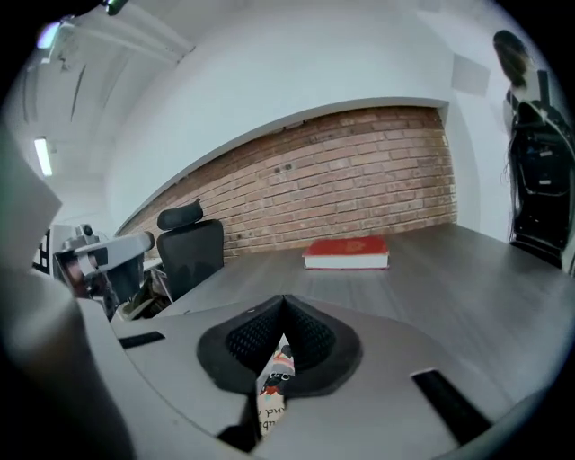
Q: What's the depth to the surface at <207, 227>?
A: Depth: 808 mm.
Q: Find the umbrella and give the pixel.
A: This photo doesn't show any umbrella.
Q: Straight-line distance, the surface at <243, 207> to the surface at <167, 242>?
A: Looks like 599 mm.
